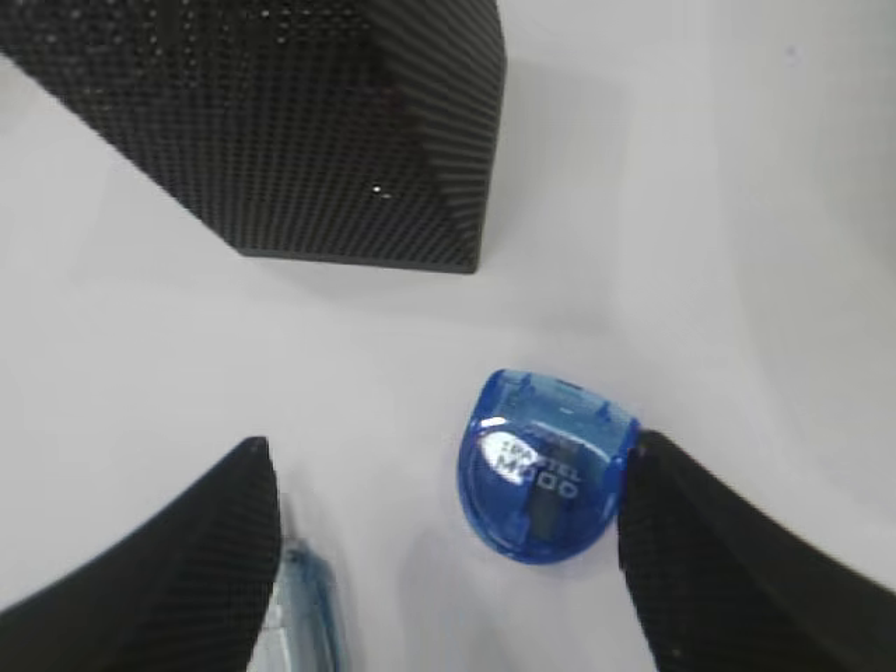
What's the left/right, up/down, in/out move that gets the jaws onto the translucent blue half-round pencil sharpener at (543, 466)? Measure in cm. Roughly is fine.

right: 2 cm; down: 2 cm; forward: 2 cm

